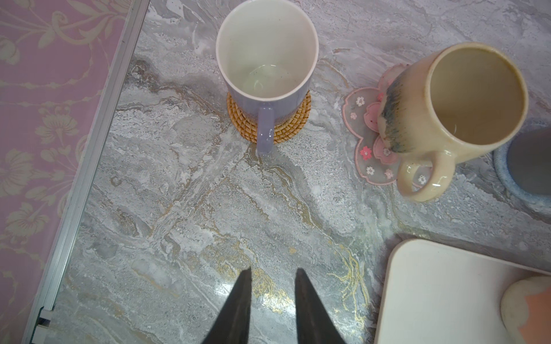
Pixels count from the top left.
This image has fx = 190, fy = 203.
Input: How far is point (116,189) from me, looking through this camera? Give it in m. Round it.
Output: 0.25m
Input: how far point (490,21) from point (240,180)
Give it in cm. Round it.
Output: 39cm
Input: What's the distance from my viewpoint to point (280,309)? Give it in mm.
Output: 231mm
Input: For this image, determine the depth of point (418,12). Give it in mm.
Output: 266mm
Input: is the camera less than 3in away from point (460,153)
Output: no
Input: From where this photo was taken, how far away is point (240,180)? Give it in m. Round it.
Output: 0.25m
